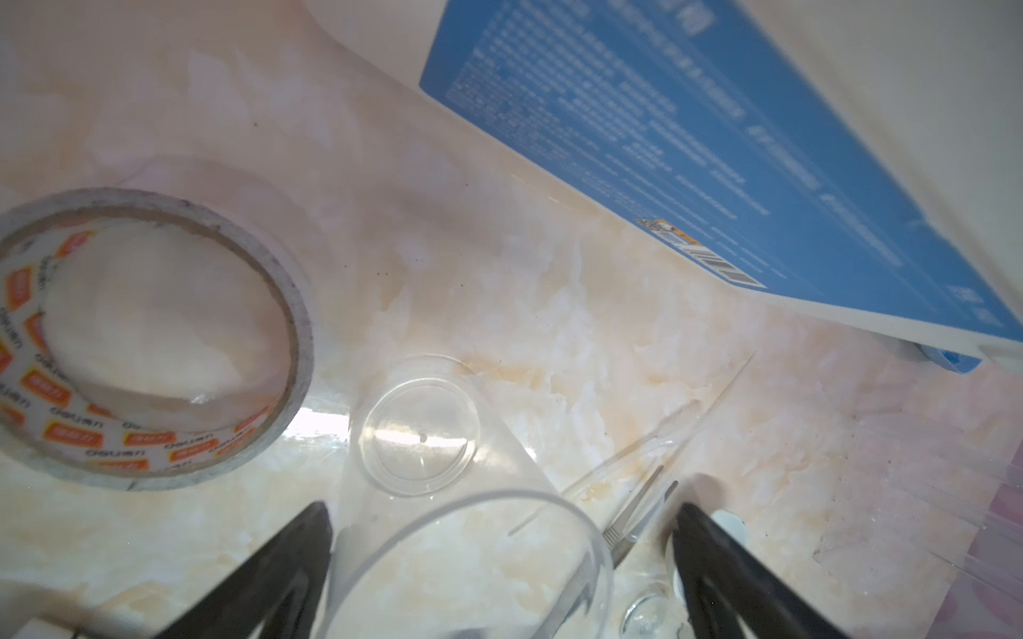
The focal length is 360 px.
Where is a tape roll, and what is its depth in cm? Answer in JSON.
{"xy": [126, 444], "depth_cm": 12.2}
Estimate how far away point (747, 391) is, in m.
0.245
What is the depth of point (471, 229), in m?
0.160
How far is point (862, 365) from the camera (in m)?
0.287
